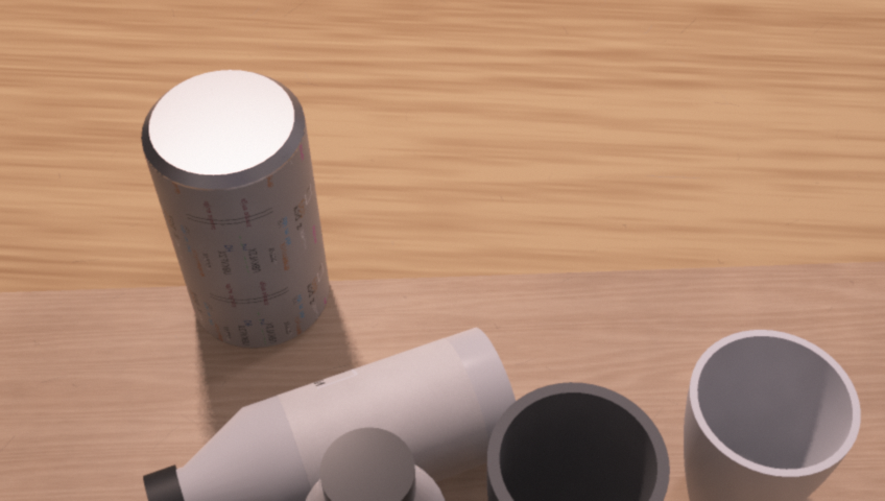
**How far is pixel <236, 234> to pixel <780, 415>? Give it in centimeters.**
23.6 centimeters

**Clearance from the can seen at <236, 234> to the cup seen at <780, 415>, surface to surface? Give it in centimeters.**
17.3 centimeters

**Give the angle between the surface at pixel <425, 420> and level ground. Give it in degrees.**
32 degrees

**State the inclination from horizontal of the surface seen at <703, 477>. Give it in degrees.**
82 degrees

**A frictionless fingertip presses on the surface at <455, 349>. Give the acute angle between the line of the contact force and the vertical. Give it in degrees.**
22 degrees

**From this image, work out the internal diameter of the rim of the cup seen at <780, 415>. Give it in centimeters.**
5.7 centimeters

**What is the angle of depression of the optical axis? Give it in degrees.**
52 degrees

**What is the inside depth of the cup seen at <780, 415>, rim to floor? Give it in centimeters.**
7.6 centimeters

